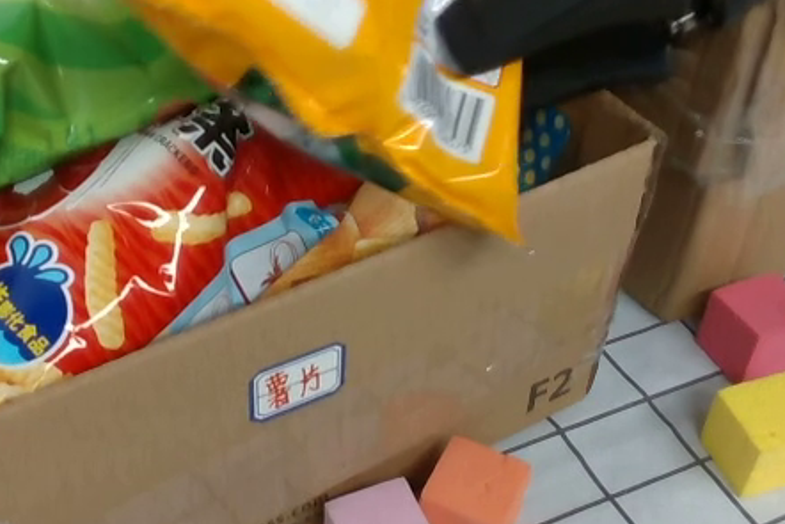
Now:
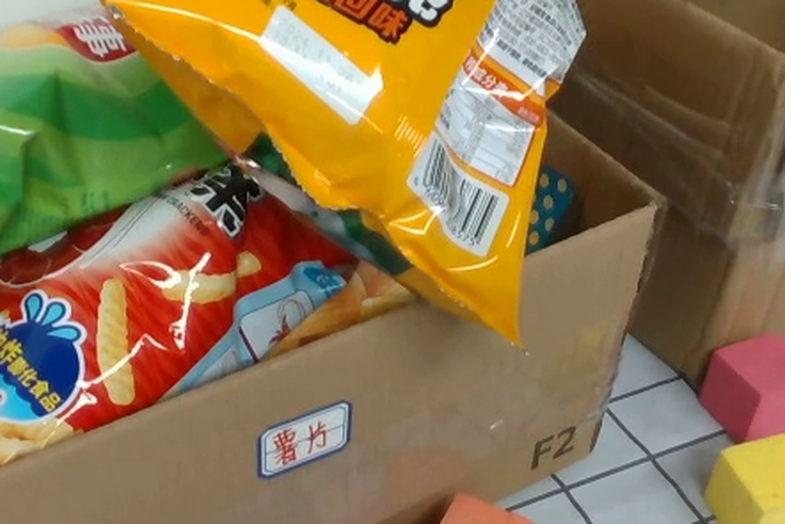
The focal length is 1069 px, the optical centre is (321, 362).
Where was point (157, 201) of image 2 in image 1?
[144, 139]
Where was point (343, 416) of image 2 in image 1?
[336, 359]
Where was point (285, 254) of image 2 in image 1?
[276, 194]
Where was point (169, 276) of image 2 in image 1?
[158, 216]
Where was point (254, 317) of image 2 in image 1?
[246, 258]
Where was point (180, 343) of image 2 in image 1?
[170, 286]
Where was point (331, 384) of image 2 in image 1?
[324, 325]
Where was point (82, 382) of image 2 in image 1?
[71, 326]
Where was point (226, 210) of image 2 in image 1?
[215, 148]
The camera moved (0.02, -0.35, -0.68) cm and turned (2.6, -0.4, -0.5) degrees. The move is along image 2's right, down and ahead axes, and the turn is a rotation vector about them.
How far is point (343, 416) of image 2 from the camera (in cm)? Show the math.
Match in image 1: (336, 359)
Lens distortion: small
With the camera's turn undone = (336, 359) rotated by (-2.6, 0.4, 0.5) degrees = (343, 408)
Disparity in y = 408 − 416 = -8 px, too small to triangulate
Depth by eye ≈ 39.0 cm
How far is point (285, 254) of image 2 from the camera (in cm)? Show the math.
Match in image 1: (276, 194)
Lens distortion: small
With the camera's turn undone = (276, 194) rotated by (-2.6, 0.4, 0.5) degrees = (285, 243)
Disparity in y = 243 − 254 = -11 px
Pixels from centre = 243 − 362 = -119 px
Depth = (focal length × move down − pixels from centre × move ahead) / disparity = (1069 × (-0.35) − (-119) × (-0.68)) / (-11) = (-374.15 − 80.92) / (-11) = -455.07 / (-11) = 41.4 cm
